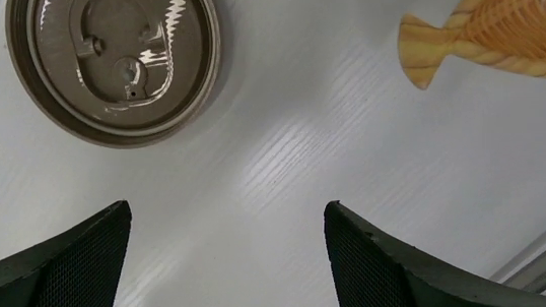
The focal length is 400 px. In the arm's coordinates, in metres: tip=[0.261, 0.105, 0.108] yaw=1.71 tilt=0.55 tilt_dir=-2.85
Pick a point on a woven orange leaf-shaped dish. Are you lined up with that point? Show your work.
Woven orange leaf-shaped dish: pixel (503, 27)
Going straight down, the gripper lands at: (240, 136)
Error right in the picture ≈ 0.120 m
Error up in the picture ≈ 0.065 m
Picture right, in the arm's axes = (cos(yaw), sin(yaw)) = (cos(1.71), sin(1.71)) = (-0.139, 0.990)
Picture up, in the arm's axes = (-sin(yaw), cos(yaw)) = (-0.990, -0.139)
Move = error right × picture right + error up × picture up = 0.120 × (-0.139, 0.990) + 0.065 × (-0.990, -0.139) = (-0.081, 0.110) m
Target = tip + move = (0.261, 0.105) + (-0.081, 0.110) = (0.180, 0.215) m
Length of the move = √((-0.081)² + 0.110²) = 0.137 m
Lined up (within 0.02 m)? 0.137 ≥ 0.02, so no
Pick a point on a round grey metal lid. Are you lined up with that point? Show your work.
Round grey metal lid: pixel (114, 26)
Going straight down, the gripper lands at: (240, 136)
Error right in the picture ≈ -0.069 m
Error up in the picture ≈ 0.061 m
Picture right, in the arm's axes = (cos(yaw), sin(yaw)) = (cos(1.71), sin(1.71)) = (-0.139, 0.990)
Picture up, in the arm's axes = (-sin(yaw), cos(yaw)) = (-0.990, -0.139)
Move = error right × picture right + error up × picture up = -0.069 × (-0.139, 0.990) + 0.061 × (-0.990, -0.139) = (-0.051, -0.077) m
Target = tip + move = (0.261, 0.105) + (-0.051, -0.077) = (0.210, 0.028) m
Length of the move = √((-0.051)² + (-0.077)²) = 0.092 m
Lined up (within 0.02 m)? 0.092 ≥ 0.02, so no
